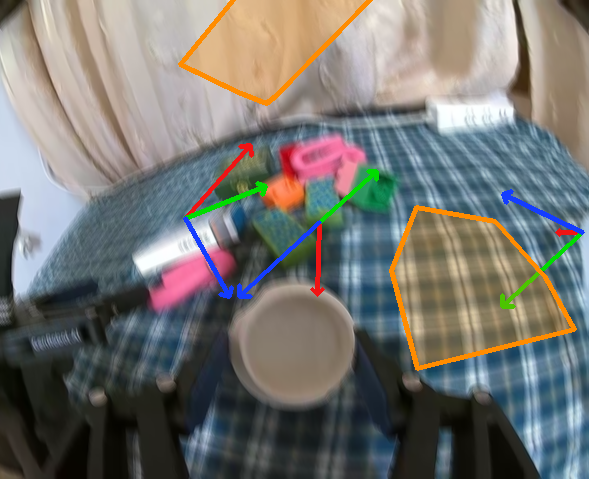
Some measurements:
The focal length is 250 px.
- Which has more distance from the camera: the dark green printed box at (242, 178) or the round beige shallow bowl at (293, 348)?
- The dark green printed box
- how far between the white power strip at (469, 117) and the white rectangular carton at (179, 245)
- 42 cm
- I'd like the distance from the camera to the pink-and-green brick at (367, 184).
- 19 cm
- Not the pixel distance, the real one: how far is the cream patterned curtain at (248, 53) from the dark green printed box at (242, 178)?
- 27 cm
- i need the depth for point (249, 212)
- 26 cm
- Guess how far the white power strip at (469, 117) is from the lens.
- 28 cm
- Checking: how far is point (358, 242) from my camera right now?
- 18 cm
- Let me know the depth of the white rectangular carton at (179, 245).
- 19 cm
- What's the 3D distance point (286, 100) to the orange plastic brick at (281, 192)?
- 27 cm
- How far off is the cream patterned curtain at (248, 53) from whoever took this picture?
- 35 cm
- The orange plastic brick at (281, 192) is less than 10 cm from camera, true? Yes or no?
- No
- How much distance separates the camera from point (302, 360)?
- 10 cm
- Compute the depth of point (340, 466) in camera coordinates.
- 8 cm
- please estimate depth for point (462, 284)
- 14 cm
